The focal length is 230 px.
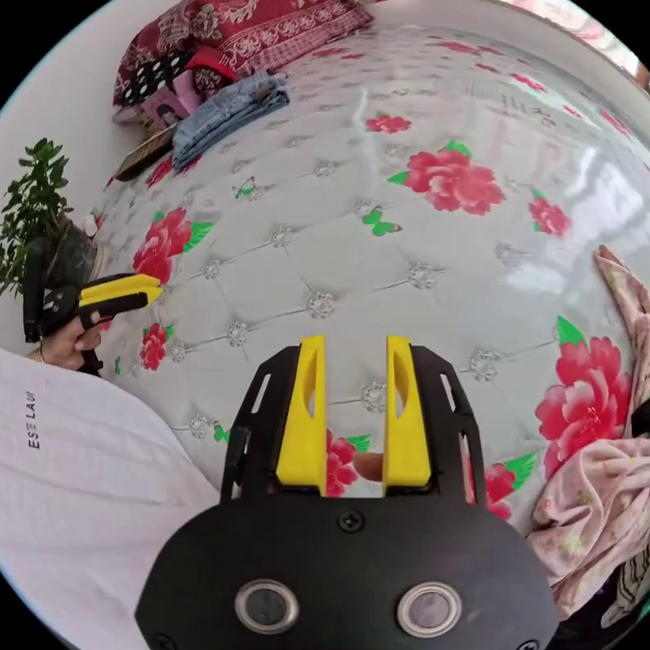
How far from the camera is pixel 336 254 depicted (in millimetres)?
320

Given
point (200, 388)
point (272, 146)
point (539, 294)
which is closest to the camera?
point (539, 294)

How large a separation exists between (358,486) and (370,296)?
0.812 ft

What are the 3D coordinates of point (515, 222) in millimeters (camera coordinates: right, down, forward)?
(296, -170, 263)

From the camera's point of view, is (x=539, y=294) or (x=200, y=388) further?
(x=200, y=388)

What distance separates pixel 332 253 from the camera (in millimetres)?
322

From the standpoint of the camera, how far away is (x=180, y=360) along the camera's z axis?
35.5 centimetres

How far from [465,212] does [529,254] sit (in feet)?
0.39

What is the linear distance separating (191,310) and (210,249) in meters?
0.12

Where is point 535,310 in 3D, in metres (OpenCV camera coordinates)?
(0.287, -0.026, 0.231)

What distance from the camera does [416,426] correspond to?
0.220 ft

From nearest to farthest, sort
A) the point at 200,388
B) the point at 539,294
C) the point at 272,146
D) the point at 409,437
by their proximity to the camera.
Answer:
the point at 409,437 → the point at 539,294 → the point at 200,388 → the point at 272,146

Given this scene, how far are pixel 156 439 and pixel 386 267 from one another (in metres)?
0.47

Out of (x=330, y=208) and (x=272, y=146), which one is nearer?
(x=330, y=208)

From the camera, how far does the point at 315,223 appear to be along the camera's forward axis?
34.3cm

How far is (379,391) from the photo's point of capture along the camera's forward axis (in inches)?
10.40

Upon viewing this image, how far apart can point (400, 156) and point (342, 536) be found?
487 millimetres

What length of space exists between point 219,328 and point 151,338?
19.2 centimetres

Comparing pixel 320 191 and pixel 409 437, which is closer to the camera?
pixel 409 437

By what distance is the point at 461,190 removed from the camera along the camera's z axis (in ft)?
0.98

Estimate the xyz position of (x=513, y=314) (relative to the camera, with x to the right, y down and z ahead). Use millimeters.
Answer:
(248, -19, 240)

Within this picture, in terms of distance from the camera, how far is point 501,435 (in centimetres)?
21.1

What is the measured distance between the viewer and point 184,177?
507 mm
